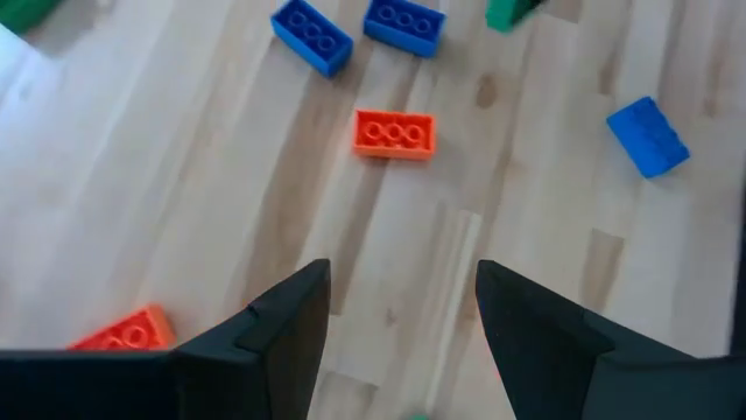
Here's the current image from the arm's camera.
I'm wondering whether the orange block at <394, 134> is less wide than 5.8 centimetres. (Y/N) Y.
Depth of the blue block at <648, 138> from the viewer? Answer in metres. Roughly 0.315 metres.
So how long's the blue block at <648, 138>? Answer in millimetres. It's about 63 millimetres long.
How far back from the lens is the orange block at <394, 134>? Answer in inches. The camera is 12.0 inches from the orange block at <394, 134>.
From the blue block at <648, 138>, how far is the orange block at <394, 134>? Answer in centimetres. I get 21.5 centimetres.
